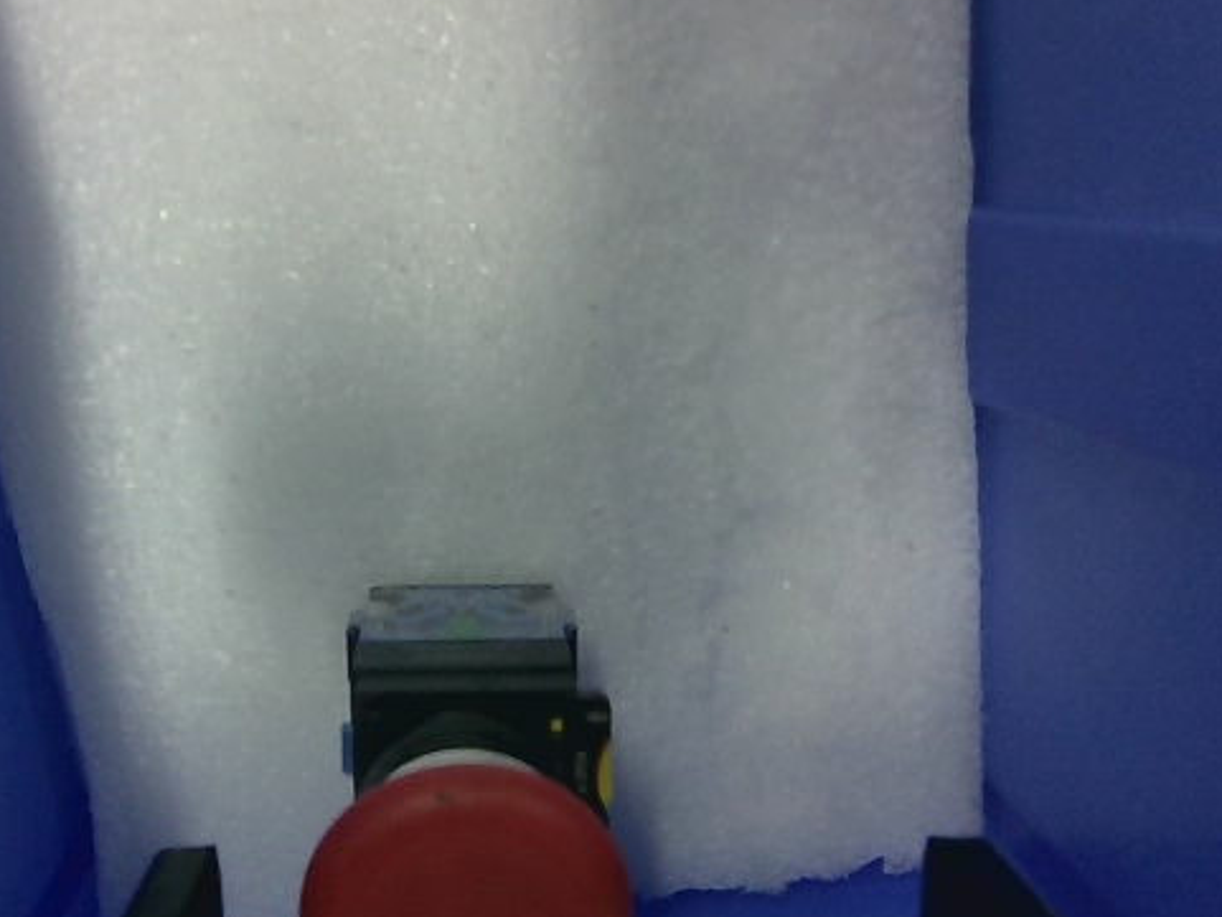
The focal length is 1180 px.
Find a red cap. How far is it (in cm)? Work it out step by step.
Position in the image: (468, 905)
Edges: (301, 910), (631, 910)
Apparent size = 631 - 301 = 330 px
Physical size ≈ 3.8 cm
Distance from the camera = focal length * physical size / apparent size = 1180 * 3.8 / 330 = 13.6 cm
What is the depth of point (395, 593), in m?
0.20
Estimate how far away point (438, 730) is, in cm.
16.4
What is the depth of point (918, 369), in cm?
20.0
